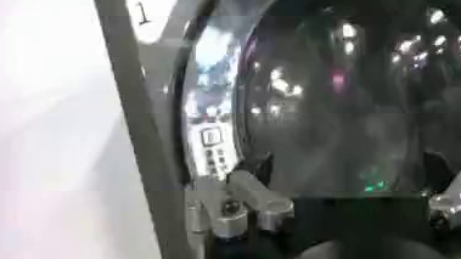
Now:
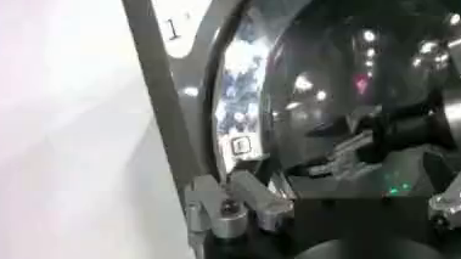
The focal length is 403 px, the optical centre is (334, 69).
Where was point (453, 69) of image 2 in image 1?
[433, 68]
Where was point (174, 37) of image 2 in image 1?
[144, 21]
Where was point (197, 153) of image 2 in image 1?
[166, 145]
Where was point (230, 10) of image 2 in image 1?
out of view
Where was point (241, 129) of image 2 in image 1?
[212, 120]
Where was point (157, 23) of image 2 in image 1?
[126, 7]
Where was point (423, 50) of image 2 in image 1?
[404, 46]
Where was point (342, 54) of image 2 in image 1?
[320, 46]
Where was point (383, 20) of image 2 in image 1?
[363, 12]
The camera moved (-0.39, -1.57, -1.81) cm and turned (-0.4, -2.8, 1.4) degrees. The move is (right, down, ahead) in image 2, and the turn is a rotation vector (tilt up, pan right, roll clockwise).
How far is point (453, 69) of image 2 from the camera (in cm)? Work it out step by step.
Same point in image 1: (433, 68)
Lens distortion: small
Without the rotation = (433, 68) rotated by (0.4, 2.8, -1.4) degrees = (454, 62)
Parallax in y = 62 - 69 = -7 px, too small to triangulate
Depth ~ 61.7 cm
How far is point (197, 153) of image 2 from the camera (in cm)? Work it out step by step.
Same point in image 1: (166, 145)
Lens distortion: small
Without the rotation = (166, 145) rotated by (0.4, 2.8, -1.4) degrees = (191, 144)
Parallax in y = 144 - 153 = -9 px, too small to triangulate
Depth ~ 54.5 cm
